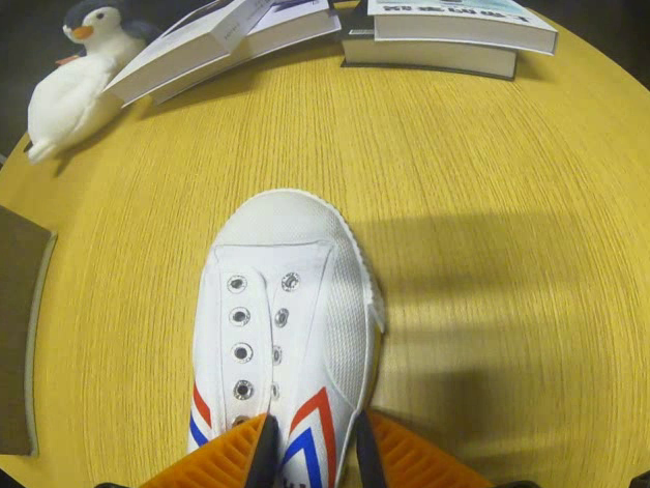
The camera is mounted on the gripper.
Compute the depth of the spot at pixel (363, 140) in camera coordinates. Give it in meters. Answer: 0.240 meters.
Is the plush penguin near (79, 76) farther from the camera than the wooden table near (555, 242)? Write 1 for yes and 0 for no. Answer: 1
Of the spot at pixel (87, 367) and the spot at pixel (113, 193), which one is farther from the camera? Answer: The spot at pixel (113, 193).
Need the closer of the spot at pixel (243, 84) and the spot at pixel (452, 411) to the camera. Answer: The spot at pixel (452, 411).
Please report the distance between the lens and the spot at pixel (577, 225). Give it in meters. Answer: 0.175 meters.
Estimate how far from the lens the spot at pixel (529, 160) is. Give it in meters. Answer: 0.204 meters.
